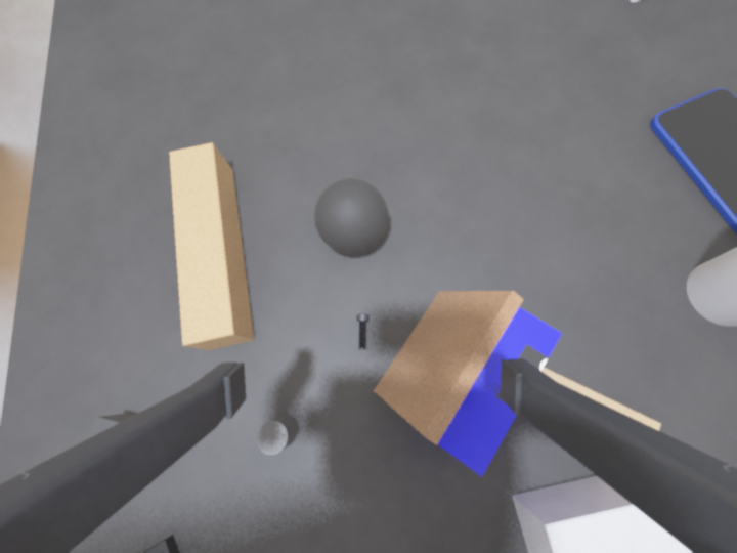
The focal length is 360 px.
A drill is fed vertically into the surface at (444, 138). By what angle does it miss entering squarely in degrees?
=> 0 deg
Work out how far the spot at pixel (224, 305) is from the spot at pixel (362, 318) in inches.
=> 3.9 inches
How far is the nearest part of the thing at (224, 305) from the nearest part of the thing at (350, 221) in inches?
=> 2.6 inches
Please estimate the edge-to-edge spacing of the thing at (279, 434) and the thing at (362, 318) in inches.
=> 2.7 inches
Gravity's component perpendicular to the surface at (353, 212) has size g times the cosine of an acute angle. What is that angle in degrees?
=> 22 deg
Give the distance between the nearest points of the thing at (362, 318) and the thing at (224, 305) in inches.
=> 3.2 inches
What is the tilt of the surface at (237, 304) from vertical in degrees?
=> 0 deg
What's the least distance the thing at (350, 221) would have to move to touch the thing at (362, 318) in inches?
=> 1.8 inches
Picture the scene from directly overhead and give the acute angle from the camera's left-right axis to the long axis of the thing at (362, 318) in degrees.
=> 89 deg
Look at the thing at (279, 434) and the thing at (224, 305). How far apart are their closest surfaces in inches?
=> 2.4 inches
